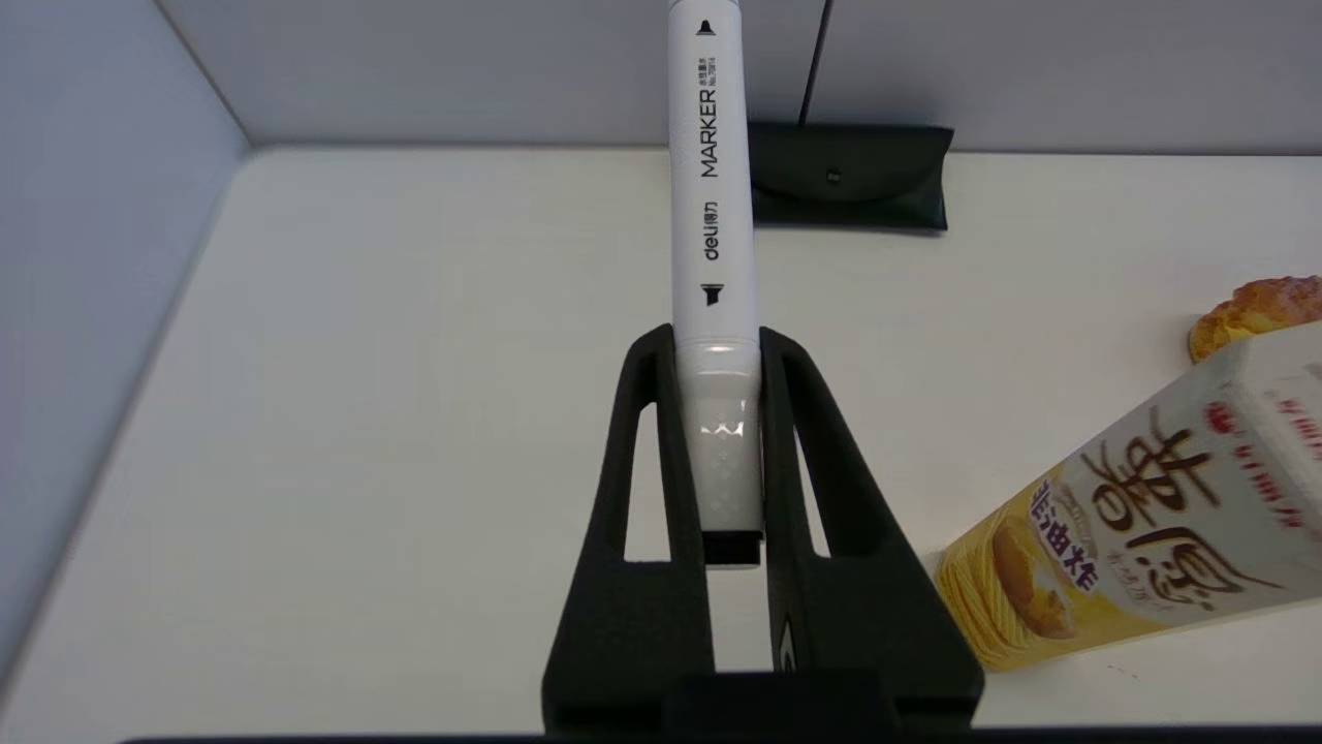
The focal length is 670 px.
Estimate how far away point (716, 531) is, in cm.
10.6
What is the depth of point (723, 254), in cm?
11.8
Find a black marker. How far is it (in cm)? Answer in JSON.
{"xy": [707, 195], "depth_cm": 12.1}
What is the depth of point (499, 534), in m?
0.354
